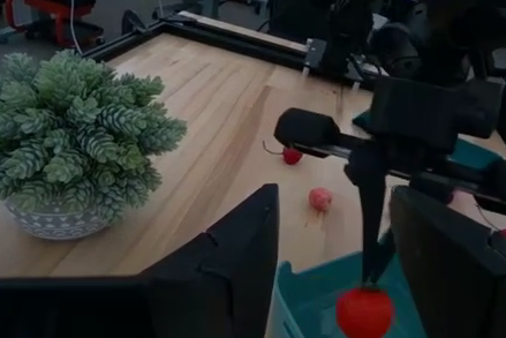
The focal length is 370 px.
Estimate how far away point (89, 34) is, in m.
2.671
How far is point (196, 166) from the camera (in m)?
0.427
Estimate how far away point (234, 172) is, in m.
0.437
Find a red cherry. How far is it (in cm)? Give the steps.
Position in the image: (363, 308)
Edge pixels: (335, 315), (393, 315)
Apparent span = 393 - 335 = 58 px
True span ~ 3.5 cm
Distance = focal length * true span / apparent span = 370 * 3.5 / 58 = 22.3 cm
